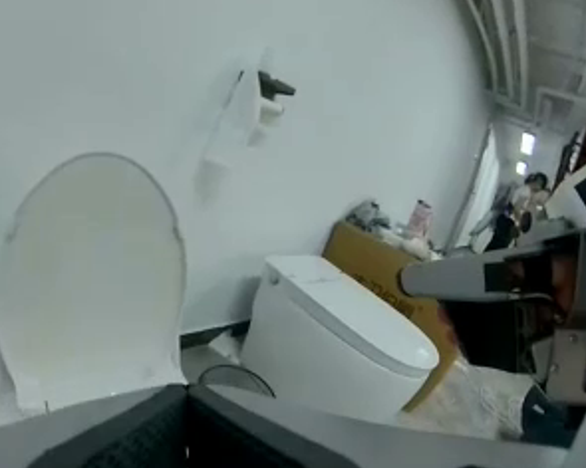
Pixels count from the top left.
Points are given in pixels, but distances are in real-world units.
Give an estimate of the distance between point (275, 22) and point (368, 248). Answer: 110.4 centimeters
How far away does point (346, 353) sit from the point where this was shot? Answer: 96.8 centimeters
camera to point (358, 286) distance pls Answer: 132.8 centimeters
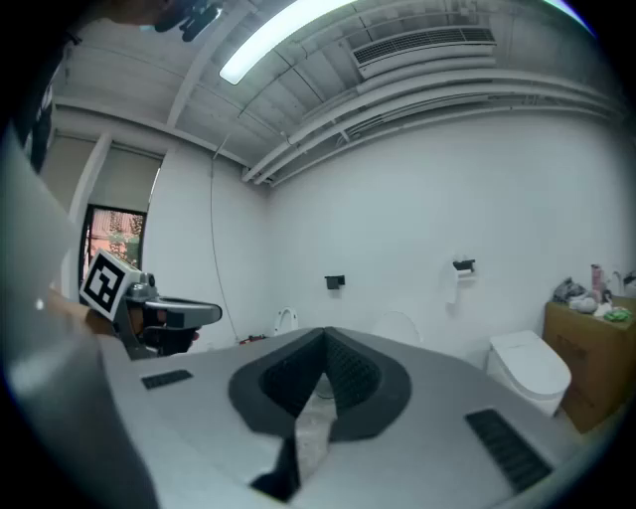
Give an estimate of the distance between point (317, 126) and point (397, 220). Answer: 123.1 centimeters
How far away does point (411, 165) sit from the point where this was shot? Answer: 118.1 centimeters
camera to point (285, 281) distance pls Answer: 198.0 centimeters
